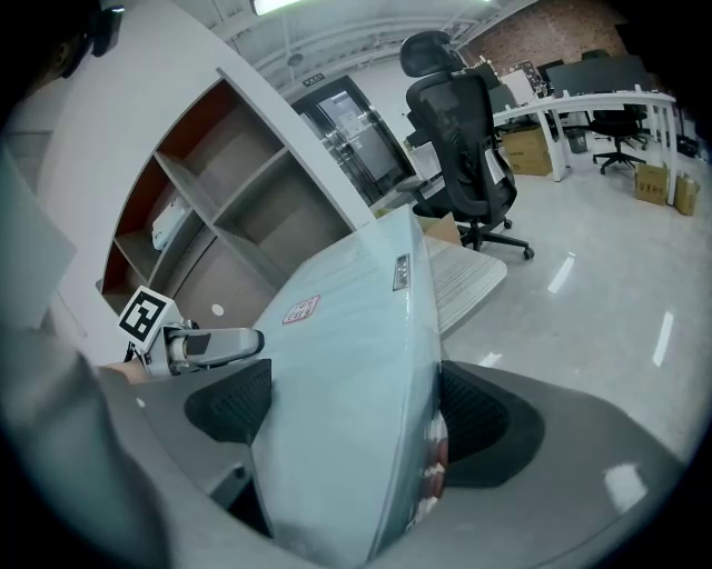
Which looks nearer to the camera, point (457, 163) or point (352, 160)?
point (457, 163)

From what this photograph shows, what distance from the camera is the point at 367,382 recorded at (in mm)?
64

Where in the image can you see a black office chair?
(457, 132)

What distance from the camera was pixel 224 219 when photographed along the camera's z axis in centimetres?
34.7

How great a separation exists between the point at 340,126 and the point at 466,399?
3715 millimetres

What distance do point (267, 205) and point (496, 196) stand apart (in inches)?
37.29

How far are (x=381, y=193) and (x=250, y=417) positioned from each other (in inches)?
139.20

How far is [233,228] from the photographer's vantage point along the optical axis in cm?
39.3

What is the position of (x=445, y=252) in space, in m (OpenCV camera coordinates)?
(0.112, -0.037, 0.191)

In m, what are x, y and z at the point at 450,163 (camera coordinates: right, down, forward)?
(0.415, -0.519, 0.585)

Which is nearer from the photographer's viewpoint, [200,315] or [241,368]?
[241,368]

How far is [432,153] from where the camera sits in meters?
2.656

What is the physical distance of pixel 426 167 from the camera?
9.079ft

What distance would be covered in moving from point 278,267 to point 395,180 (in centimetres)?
331.3

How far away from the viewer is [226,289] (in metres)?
0.509

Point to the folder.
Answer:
[344,411]

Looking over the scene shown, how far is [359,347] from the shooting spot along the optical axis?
8.1cm

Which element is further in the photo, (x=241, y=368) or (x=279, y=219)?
(x=279, y=219)

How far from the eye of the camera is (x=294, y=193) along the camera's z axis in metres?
0.442
